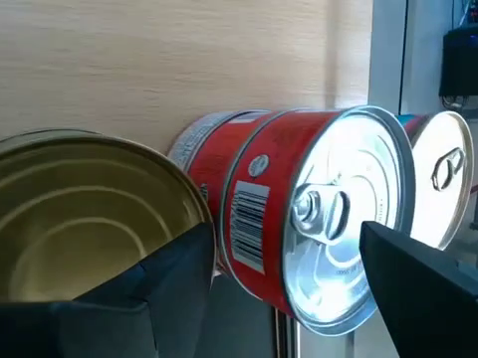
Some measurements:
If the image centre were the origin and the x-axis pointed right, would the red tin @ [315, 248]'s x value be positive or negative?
Positive
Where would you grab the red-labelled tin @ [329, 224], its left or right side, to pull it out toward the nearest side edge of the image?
Right
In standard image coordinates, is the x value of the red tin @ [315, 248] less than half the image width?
No
